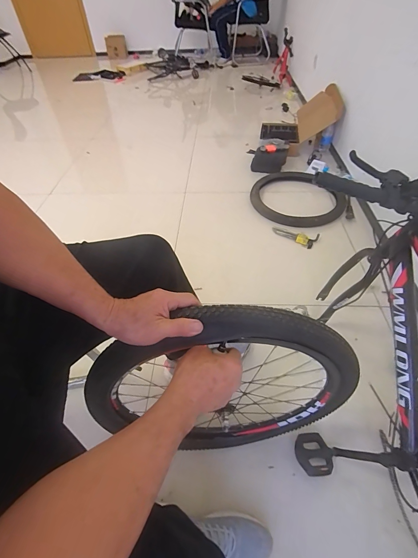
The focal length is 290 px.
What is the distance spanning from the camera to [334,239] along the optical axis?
4.172ft

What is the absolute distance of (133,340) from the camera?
395mm

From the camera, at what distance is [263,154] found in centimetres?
170.9

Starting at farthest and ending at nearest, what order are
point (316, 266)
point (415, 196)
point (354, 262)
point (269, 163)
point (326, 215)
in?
point (269, 163)
point (326, 215)
point (316, 266)
point (354, 262)
point (415, 196)

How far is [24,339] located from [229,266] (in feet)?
3.552

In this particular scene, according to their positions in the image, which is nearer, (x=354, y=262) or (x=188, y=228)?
(x=354, y=262)

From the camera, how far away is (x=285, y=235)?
1.344 meters

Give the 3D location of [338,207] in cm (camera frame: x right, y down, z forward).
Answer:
(63.2, -34.8, 141.2)

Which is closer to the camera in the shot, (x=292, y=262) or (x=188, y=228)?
(x=292, y=262)

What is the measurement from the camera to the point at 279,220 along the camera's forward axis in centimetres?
140.3

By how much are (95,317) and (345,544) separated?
758 millimetres

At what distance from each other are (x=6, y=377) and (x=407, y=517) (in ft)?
2.813

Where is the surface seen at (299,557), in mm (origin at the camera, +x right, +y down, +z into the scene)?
(199, 617, 641)

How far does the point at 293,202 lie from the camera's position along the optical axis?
5.202 ft

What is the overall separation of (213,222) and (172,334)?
119.3 cm

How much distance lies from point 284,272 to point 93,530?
1188 millimetres

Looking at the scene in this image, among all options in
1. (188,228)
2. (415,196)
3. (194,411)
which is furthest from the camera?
(188,228)

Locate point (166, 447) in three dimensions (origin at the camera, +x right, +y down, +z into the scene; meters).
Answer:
(-0.042, 0.166, 0.286)

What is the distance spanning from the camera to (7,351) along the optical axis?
35.8cm

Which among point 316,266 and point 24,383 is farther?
point 316,266

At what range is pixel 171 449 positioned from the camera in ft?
0.955

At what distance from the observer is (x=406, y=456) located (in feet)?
1.968

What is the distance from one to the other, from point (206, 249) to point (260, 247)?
0.903 feet
